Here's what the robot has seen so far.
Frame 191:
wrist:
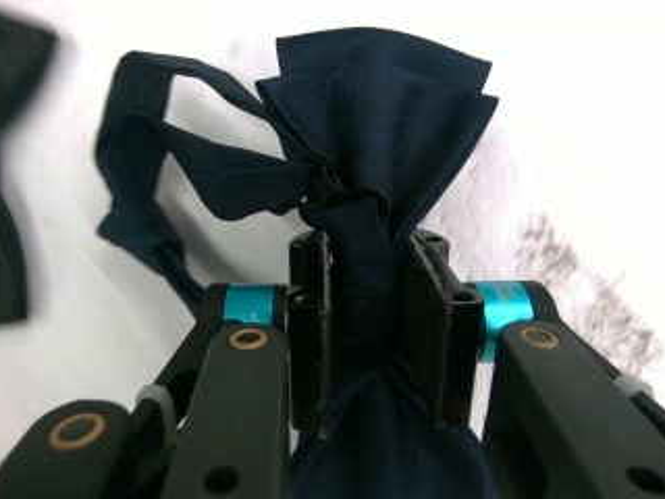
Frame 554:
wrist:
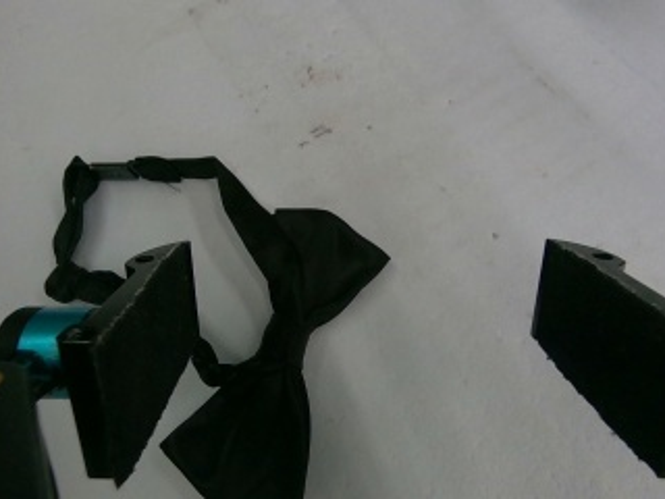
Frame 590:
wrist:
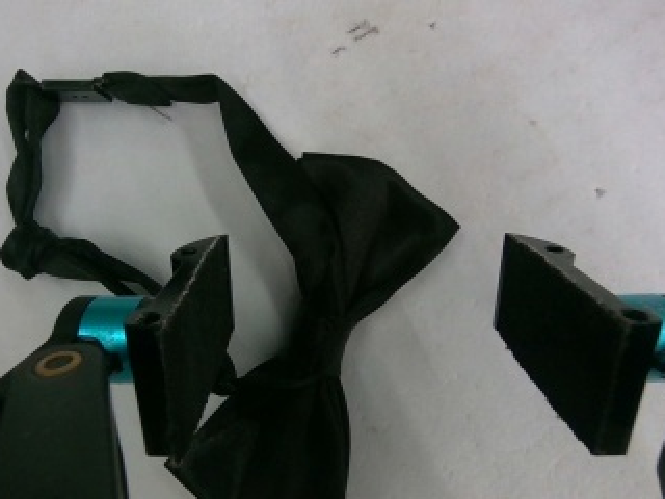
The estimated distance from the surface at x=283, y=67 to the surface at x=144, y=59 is 4.4cm.
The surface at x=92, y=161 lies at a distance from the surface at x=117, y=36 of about 4.1cm.
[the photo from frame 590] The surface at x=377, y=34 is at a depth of 13.7cm.
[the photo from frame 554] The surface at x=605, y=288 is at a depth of 8.4cm.
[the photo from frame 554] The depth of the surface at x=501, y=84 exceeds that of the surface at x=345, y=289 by 4.4cm.
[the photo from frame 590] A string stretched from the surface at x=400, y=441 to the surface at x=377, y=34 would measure 11.8cm.
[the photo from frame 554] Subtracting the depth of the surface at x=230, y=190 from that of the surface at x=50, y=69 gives 3.9cm.
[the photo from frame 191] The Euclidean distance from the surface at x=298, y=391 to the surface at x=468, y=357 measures 3.1cm.
